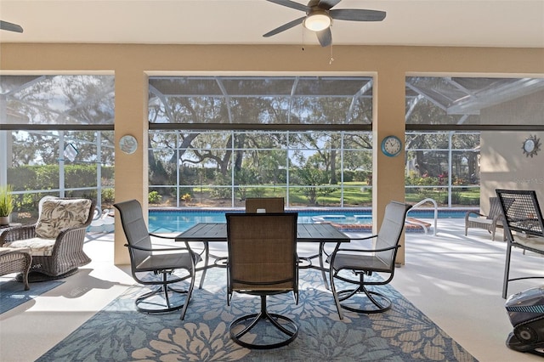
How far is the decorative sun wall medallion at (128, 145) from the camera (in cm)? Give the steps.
Edge pixels: (128, 134), (128, 154)
Real size: about 31.4 cm
Size in pixels = 154 - 134 = 20 px
Focal length: about 300 px
Distance from the camera = focal length * real size / size in pixels = 300 * 31.4 / 20 = 471.0 cm
